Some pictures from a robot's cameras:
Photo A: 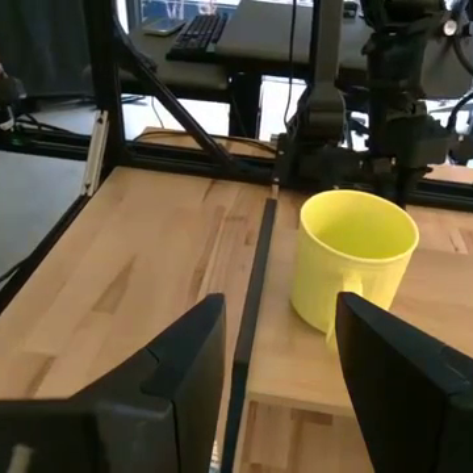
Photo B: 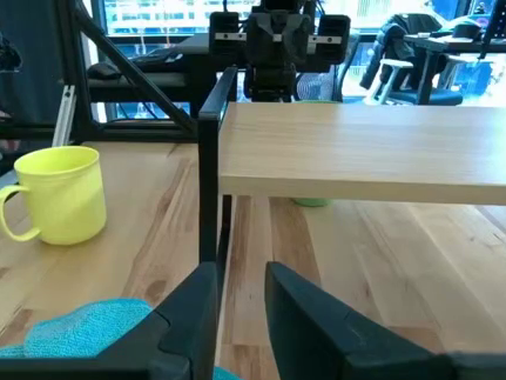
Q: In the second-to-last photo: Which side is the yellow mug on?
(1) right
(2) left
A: 1
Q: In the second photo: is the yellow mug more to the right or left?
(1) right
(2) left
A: 2
